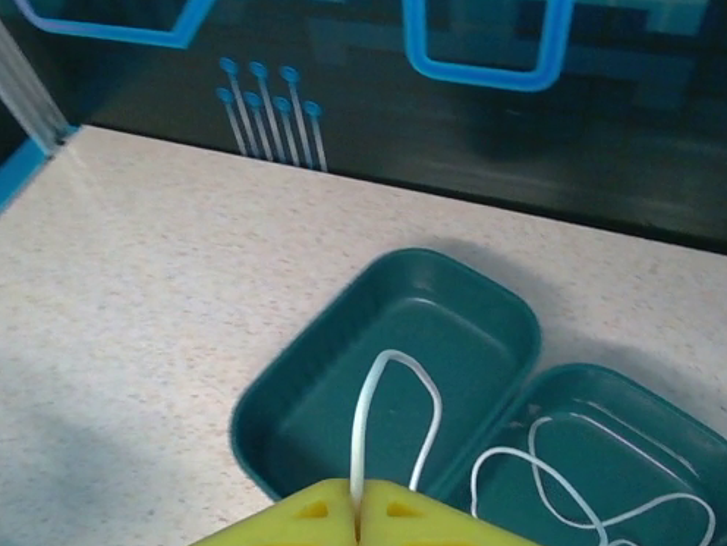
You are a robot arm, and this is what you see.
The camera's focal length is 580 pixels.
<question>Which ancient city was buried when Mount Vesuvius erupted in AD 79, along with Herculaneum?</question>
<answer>Pompeii</answer>
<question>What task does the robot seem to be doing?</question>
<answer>Moving cords between trays</answer>
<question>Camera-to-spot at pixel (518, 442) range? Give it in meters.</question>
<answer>0.454 metres</answer>
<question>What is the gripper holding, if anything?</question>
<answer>A white cord</answer>
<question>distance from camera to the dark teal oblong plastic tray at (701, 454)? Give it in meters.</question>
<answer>0.402 metres</answer>
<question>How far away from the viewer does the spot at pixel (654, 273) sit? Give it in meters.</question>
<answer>0.545 metres</answer>
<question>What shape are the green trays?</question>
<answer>They are rectangular with rounded corners.</answer>
